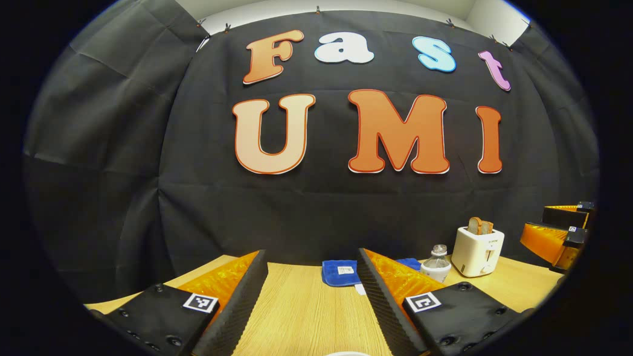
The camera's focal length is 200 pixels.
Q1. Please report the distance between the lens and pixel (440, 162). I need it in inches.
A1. About 22 in

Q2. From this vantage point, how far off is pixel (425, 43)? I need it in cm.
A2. About 56 cm

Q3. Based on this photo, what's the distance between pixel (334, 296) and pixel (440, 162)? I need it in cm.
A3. About 57 cm

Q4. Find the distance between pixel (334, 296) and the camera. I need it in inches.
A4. About 17 in

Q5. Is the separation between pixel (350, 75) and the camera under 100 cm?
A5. Yes

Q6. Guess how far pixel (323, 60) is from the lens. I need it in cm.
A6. About 61 cm

